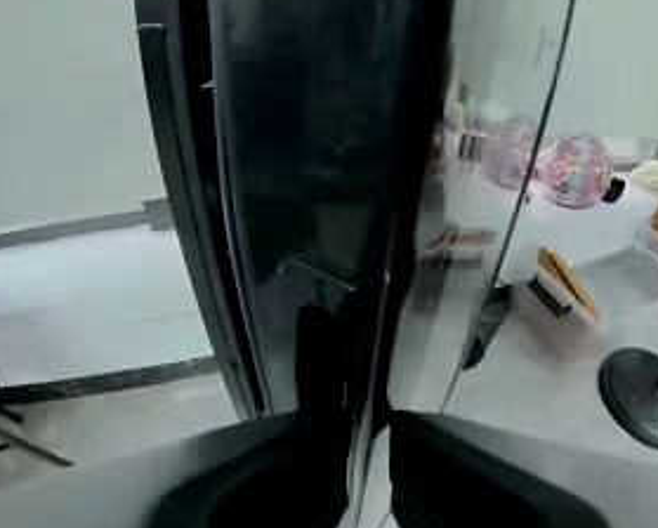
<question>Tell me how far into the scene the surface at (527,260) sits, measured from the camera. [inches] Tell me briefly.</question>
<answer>Approximately 44.4 inches.</answer>
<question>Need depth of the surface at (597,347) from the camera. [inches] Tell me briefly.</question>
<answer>38.3 inches from the camera.</answer>
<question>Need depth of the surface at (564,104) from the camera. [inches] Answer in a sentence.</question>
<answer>I'd say 40.9 inches.</answer>
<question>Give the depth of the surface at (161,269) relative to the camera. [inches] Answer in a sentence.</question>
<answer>It's 34.7 inches away.</answer>
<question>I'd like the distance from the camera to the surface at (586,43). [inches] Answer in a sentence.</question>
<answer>It's about 35.2 inches away.</answer>
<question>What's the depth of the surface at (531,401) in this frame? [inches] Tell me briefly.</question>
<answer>Roughly 36.9 inches from the viewpoint.</answer>
